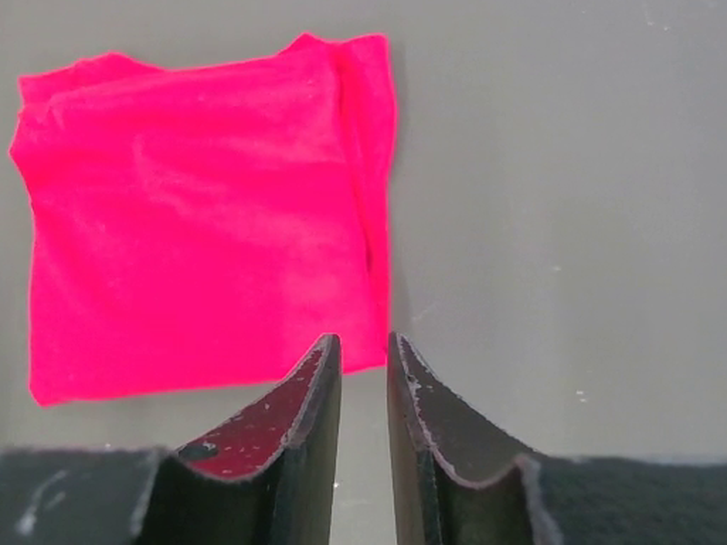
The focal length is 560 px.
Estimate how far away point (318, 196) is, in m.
0.360
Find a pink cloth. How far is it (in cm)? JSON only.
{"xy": [209, 201], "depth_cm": 35.4}
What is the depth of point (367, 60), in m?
0.387
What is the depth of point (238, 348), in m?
0.340
